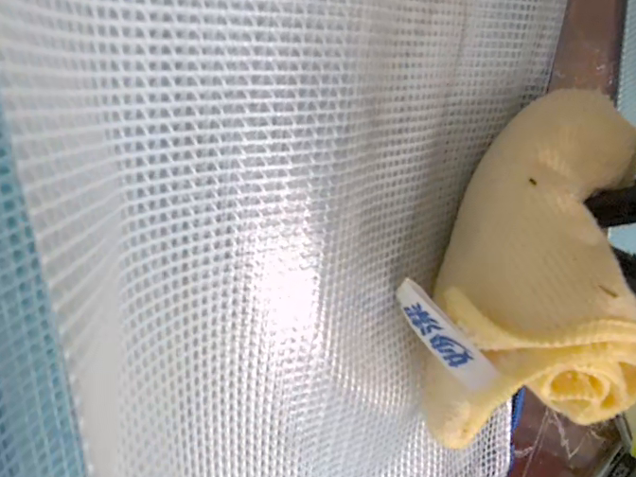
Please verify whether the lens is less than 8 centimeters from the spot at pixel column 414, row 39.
no
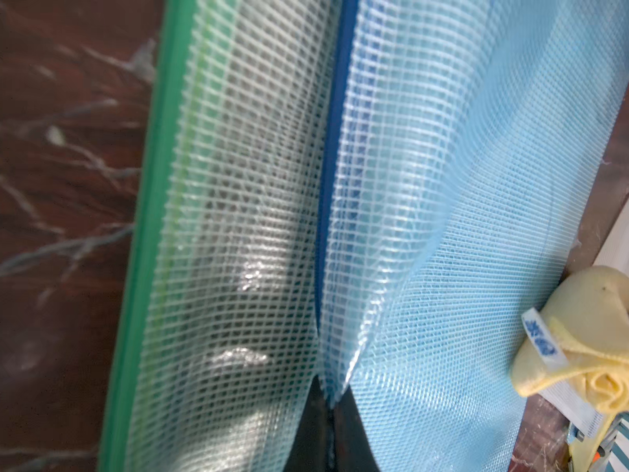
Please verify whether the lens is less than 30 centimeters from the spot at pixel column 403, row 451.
yes
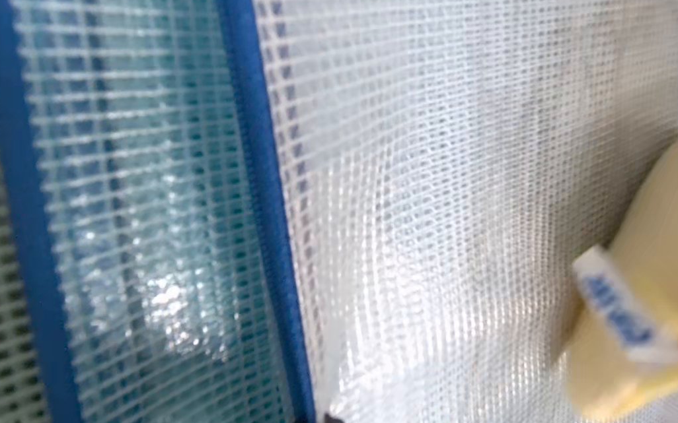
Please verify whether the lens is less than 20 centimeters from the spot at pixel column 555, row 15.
yes
